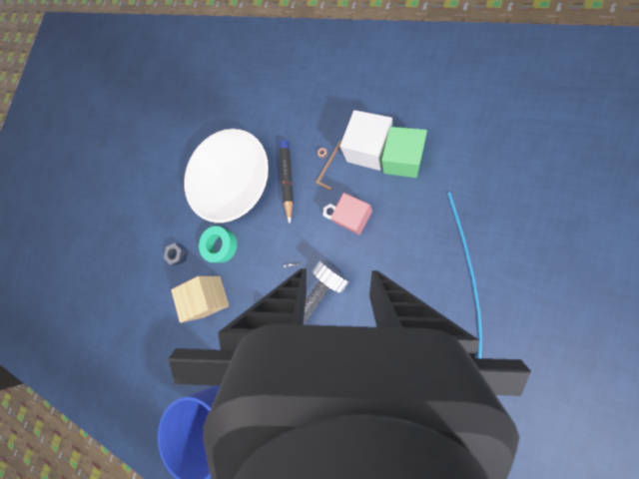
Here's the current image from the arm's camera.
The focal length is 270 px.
Is the bolt at (x=321, y=288) farther from the camera than the marker at (x=286, y=177)?
Answer: No.
What is the depth value of the block at (x=351, y=214)? (in inches)
Answer: Its depth is about 13.6 in.
depth of the spot at (x=383, y=42)
(in inches)
Answer: Roughly 16.0 in.
